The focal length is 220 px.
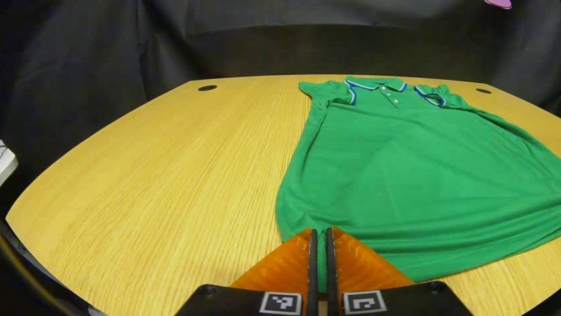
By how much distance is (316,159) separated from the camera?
8.56 inches

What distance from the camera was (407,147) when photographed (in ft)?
0.70

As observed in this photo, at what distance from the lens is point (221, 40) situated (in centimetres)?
55.7

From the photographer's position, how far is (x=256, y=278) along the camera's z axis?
0.293 ft

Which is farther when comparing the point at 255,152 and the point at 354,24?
the point at 354,24

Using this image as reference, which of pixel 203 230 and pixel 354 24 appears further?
pixel 354 24

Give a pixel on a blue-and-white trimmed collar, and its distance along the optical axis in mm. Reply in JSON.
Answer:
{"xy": [387, 82], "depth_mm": 430}

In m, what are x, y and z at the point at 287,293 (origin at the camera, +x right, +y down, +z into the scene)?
(-0.001, 0.067, 0.075)

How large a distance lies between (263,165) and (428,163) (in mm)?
175

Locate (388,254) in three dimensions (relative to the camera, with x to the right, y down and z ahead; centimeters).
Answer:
(7.0, 7.9, 12.0)

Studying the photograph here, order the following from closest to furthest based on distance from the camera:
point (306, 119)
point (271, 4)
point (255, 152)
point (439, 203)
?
point (439, 203) < point (255, 152) < point (306, 119) < point (271, 4)

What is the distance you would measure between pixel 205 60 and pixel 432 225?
739 mm

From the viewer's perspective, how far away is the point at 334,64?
549 millimetres

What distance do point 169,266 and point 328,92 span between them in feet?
1.32

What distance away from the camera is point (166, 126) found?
0.33 meters

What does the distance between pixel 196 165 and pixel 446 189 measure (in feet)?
0.85

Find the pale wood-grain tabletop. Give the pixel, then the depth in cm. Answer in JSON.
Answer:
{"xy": [163, 171], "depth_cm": 22.4}

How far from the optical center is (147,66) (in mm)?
617

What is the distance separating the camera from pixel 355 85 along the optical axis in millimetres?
417
